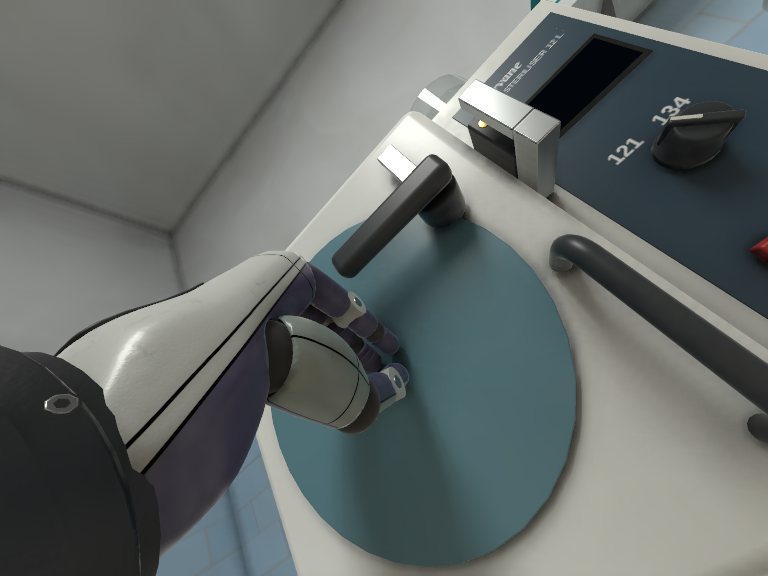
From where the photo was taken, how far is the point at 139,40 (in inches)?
43.26

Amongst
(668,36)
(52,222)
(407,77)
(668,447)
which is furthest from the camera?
(52,222)

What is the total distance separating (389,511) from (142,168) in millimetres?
1917

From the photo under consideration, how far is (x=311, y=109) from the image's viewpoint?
1.259m

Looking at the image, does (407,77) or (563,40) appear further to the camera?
(407,77)

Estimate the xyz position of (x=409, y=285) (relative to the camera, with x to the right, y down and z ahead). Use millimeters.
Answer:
(18, -2, 192)

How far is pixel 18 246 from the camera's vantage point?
103.9cm

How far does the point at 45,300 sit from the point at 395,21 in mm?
1717

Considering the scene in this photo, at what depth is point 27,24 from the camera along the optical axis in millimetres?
946

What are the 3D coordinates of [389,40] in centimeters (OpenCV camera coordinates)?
(2.2, -100.7, 109.7)

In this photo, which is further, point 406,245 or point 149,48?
point 149,48

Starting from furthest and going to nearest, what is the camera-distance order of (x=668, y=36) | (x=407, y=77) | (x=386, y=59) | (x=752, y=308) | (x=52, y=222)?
(x=52, y=222) → (x=386, y=59) → (x=407, y=77) → (x=668, y=36) → (x=752, y=308)

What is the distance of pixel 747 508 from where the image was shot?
0.106 metres

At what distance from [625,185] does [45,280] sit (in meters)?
1.681

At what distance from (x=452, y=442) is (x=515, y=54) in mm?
327

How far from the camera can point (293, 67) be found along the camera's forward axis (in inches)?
56.01

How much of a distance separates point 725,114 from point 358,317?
9.05 inches

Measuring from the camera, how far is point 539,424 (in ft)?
0.454

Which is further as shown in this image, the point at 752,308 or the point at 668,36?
the point at 668,36

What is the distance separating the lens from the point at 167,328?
5.6 centimetres

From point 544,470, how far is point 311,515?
165mm

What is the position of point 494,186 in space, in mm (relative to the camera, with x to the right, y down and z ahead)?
(75, -69, 184)

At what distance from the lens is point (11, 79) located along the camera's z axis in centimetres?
100.8
